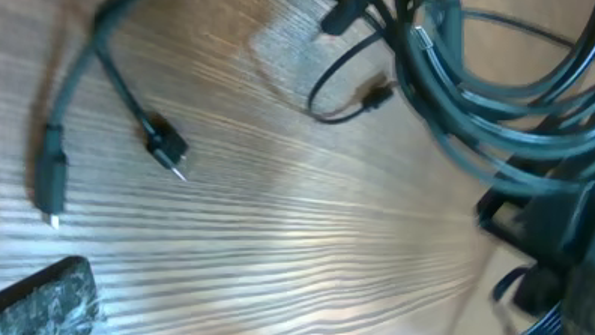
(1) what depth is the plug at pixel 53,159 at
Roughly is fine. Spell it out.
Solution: Eighteen centimetres.
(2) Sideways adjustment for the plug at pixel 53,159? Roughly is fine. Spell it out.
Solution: Ten centimetres left.
